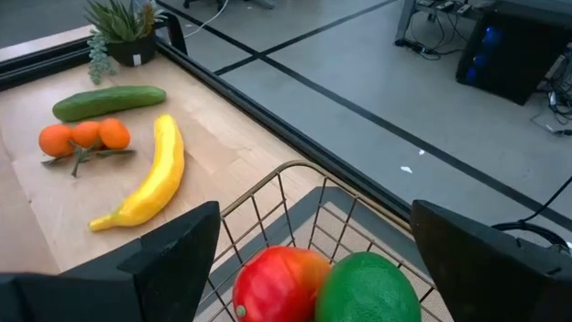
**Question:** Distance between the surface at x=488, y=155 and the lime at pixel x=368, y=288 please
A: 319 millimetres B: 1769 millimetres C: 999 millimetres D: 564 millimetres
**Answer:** B

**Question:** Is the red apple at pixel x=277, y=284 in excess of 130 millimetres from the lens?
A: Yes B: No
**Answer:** A

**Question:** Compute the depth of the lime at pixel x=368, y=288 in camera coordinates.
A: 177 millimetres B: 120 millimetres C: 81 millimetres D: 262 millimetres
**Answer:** A

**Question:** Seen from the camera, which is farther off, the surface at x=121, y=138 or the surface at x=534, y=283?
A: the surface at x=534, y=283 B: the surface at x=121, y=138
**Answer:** B

